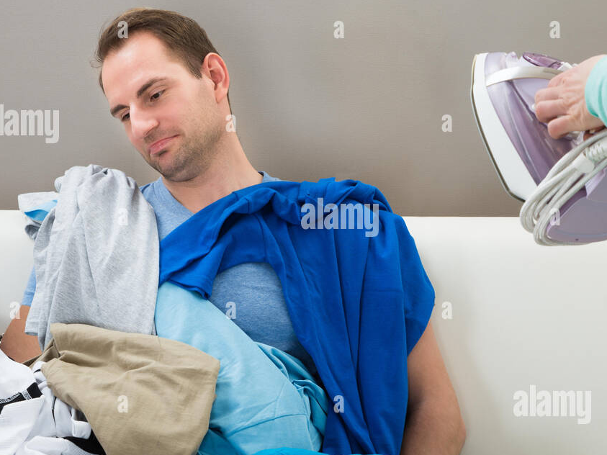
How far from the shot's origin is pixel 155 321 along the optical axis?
1.19 metres

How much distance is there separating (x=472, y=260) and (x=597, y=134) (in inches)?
23.2

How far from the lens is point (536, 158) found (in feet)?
2.65

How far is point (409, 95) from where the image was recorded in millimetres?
1497

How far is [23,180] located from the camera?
61.7 inches

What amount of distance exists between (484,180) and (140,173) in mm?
742

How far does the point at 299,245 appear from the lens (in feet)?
4.19

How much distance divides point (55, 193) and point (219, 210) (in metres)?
0.35

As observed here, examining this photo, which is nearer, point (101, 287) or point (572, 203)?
point (572, 203)

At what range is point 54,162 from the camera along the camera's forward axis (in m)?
1.56

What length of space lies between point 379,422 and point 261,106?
71 centimetres

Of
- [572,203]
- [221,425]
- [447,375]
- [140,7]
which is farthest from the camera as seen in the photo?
[140,7]

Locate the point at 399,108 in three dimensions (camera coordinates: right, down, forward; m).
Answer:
(0.20, -0.25, 1.50)

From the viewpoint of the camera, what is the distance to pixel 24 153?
1560 millimetres

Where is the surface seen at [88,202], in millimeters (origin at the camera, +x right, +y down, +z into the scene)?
(-382, -44, 1288)

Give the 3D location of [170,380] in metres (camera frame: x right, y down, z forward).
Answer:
(-0.18, 0.21, 0.98)

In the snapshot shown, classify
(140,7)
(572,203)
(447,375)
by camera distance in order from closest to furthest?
(572,203) → (447,375) → (140,7)

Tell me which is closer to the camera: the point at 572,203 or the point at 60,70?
the point at 572,203

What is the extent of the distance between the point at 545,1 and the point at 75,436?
121 cm

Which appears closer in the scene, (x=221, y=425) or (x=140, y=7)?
(x=221, y=425)

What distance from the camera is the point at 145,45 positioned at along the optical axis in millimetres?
1330

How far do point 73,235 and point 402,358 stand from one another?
60cm

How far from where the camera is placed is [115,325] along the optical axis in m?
1.18
